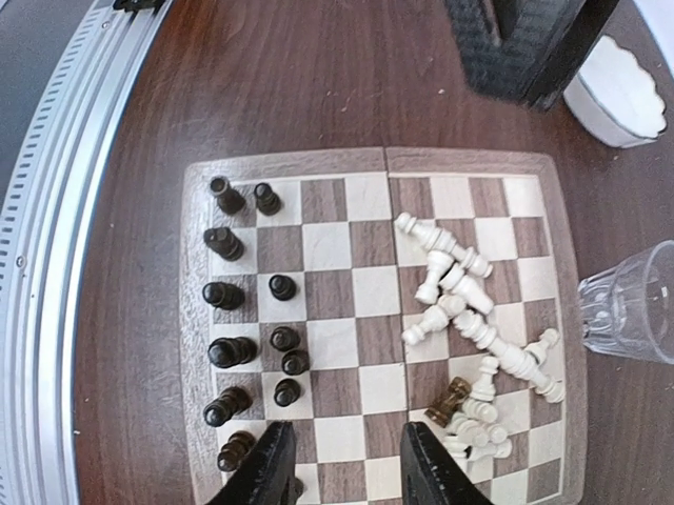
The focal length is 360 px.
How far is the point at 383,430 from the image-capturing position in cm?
20.1

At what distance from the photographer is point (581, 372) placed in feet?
0.704

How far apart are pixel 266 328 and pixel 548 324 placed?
0.192 m

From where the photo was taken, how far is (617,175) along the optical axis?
0.926ft

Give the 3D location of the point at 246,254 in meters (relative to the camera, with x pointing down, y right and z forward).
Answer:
(0.003, -0.061, 0.222)

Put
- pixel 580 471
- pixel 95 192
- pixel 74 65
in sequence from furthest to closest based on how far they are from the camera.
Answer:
pixel 74 65, pixel 95 192, pixel 580 471

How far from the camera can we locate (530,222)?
9.35 inches

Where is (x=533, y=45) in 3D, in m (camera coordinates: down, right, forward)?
(-0.049, 0.046, 0.068)

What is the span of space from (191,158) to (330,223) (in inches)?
5.11

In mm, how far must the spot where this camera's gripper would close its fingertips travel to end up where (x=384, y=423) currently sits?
124

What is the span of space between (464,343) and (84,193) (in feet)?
1.056

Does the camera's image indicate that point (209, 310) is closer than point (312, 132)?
Yes

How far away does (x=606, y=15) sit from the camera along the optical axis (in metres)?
0.078

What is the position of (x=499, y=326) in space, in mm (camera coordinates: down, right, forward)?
(51, 105, 219)

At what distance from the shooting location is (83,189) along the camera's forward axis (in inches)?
9.89

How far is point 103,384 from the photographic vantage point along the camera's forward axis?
219 millimetres

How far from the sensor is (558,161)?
279mm

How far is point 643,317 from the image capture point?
0.162 m

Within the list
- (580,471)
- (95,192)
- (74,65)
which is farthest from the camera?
(74,65)

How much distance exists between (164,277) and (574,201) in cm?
34.5

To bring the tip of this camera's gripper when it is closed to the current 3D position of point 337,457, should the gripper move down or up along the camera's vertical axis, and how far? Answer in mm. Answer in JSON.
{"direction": "down", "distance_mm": 74}

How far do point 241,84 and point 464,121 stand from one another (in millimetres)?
195

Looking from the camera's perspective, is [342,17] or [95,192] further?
[342,17]

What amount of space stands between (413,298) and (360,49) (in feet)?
0.747

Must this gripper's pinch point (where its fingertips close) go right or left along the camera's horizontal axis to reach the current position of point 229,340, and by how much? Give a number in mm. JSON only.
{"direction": "left", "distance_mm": 58}

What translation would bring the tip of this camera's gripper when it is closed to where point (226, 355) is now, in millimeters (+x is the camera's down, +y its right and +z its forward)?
(-4, -57, 67)

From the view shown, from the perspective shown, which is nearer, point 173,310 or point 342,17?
point 173,310
